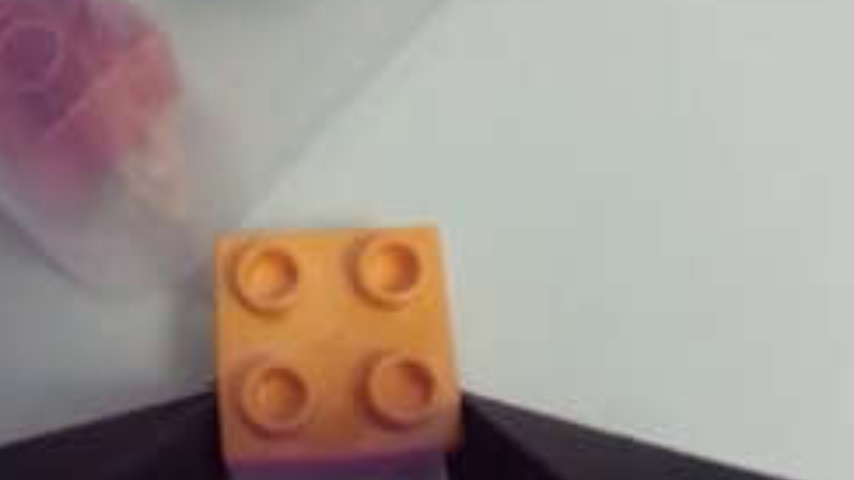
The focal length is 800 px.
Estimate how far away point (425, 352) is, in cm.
9.7
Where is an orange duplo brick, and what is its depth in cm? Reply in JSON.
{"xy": [334, 341], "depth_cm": 9.7}
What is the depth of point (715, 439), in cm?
12.0
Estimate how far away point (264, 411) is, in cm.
9.3
